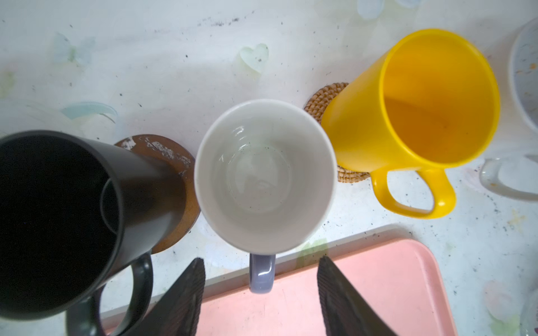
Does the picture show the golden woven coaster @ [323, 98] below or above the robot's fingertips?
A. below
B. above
B

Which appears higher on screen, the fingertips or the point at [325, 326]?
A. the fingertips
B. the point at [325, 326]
A

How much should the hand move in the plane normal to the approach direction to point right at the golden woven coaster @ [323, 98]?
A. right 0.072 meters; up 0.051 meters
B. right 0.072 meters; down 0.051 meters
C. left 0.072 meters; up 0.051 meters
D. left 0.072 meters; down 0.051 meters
A

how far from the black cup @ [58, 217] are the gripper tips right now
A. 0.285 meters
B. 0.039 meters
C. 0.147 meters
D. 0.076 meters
C

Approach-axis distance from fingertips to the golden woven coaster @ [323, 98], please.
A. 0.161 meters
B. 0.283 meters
A

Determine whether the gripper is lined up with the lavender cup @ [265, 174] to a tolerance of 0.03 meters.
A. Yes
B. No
A

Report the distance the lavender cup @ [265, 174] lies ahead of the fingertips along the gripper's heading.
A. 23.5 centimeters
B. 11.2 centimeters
B

